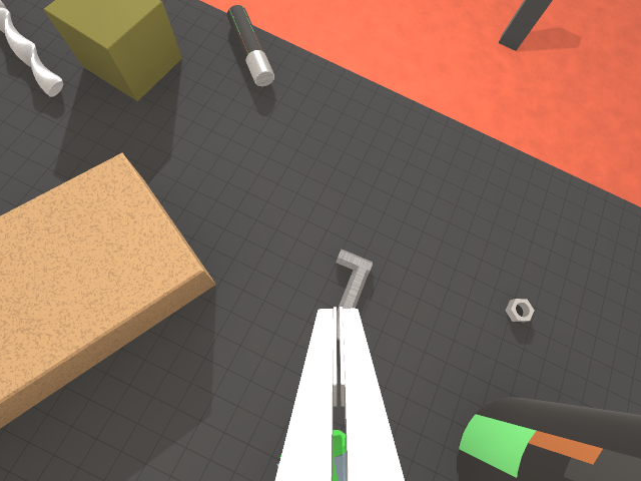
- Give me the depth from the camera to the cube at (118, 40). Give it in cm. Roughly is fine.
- 16 cm.
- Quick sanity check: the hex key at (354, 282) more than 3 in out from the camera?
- Yes.
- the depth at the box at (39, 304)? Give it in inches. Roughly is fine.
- 5 in.
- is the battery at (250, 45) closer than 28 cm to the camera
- Yes.
